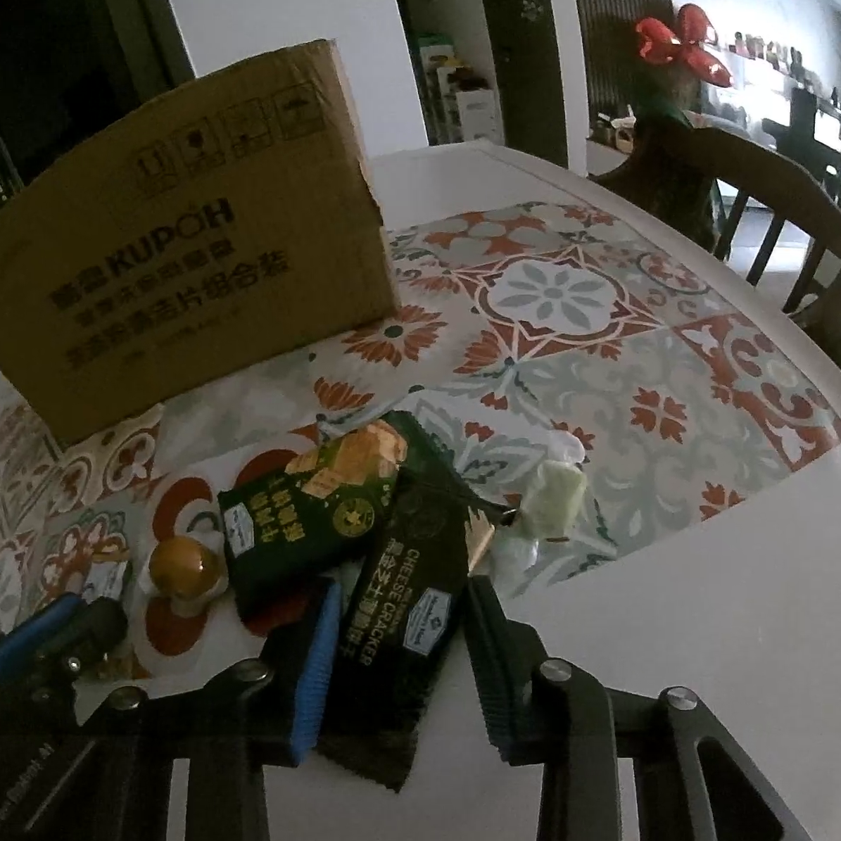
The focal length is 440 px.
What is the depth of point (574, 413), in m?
0.162
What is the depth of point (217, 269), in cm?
17.1
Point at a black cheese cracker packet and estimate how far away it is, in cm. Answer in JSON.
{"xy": [401, 617], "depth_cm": 11.2}
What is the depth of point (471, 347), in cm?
19.6
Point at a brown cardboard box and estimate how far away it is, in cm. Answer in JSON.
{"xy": [210, 236], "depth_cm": 15.7}
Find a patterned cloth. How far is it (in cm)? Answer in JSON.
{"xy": [542, 331], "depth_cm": 19.5}
